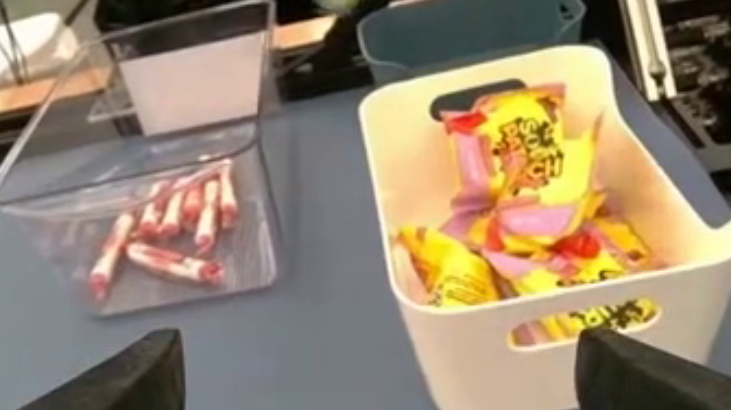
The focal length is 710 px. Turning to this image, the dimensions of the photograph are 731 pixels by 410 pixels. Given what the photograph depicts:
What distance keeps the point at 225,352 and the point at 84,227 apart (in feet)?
0.333

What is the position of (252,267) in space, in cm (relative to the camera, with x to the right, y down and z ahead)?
(-6.6, 3.6, 40.2)

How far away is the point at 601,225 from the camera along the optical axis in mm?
386

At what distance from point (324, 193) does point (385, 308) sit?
12.7 cm

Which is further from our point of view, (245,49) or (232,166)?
(245,49)

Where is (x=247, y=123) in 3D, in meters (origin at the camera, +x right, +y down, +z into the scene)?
(-0.097, -0.067, 0.580)

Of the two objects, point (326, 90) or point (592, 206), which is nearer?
point (592, 206)

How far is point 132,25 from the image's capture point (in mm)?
571

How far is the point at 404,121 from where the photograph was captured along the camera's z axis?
0.422 m

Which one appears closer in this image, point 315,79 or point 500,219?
point 500,219

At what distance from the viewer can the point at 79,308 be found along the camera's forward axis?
437mm

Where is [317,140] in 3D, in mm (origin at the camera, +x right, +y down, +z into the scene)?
(-38, -49, 551)

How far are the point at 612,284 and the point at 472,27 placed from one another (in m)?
0.353

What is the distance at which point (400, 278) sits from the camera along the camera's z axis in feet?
1.056

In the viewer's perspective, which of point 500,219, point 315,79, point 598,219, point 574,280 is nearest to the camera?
point 574,280

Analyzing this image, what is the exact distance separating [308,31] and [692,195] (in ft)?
1.426

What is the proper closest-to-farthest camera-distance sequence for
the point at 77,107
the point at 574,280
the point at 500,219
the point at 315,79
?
the point at 574,280
the point at 500,219
the point at 77,107
the point at 315,79

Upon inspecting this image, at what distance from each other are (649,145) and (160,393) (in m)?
0.425

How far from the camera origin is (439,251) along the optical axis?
346mm

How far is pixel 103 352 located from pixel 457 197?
224mm

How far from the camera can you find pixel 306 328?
15.16 inches

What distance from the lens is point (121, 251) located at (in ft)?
1.259

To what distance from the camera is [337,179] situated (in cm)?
50.2
